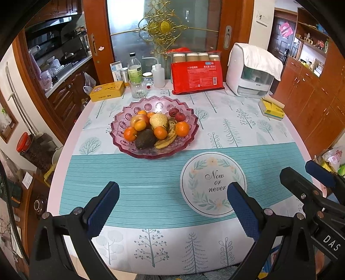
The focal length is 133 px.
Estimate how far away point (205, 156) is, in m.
0.41
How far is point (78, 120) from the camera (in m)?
0.52
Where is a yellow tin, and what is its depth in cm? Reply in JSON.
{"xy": [107, 91], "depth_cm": 58.3}
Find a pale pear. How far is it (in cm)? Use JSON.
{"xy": [159, 120], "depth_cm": 40.0}
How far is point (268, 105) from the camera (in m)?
0.52
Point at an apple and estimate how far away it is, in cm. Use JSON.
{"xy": [138, 119], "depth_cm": 41.1}
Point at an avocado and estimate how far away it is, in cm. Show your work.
Pixel: (145, 139)
Endpoints: (135, 145), (155, 135)
Apparent span = √((155 - 135)² + (145 - 135)²) = 22 px
True span ≈ 6.5 cm
Depth = focal length × true span / apparent span = 133 × 6.5 / 22 = 39.3 cm
